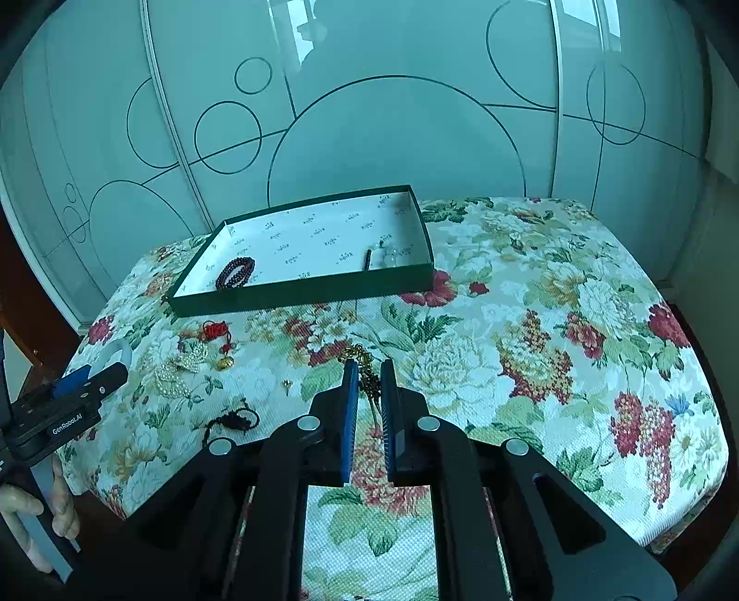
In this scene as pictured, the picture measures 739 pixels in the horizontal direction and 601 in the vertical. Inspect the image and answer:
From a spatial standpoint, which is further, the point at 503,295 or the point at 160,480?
the point at 503,295

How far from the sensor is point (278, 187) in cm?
49.2

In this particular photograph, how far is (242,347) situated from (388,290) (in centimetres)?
16.3

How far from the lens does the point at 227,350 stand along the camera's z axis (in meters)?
0.265

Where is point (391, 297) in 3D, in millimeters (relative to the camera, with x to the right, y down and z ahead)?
(23, 0, 291)

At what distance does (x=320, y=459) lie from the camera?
0.070m

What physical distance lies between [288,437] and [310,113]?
0.481 m

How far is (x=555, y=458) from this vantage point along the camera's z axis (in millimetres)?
145

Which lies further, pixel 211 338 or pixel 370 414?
pixel 211 338

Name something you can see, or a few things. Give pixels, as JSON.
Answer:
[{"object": "dangling gold bead chain", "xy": [364, 370]}]

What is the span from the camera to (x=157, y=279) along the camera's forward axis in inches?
16.70

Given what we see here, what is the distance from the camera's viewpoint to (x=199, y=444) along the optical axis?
192mm

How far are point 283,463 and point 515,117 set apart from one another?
53.8cm

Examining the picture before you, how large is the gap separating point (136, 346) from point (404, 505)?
387 mm

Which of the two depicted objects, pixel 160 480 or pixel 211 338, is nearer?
pixel 160 480

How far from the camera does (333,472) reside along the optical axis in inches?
2.60

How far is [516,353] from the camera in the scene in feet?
0.712

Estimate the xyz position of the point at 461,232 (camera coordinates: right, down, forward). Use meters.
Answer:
(0.123, -0.089, 0.362)
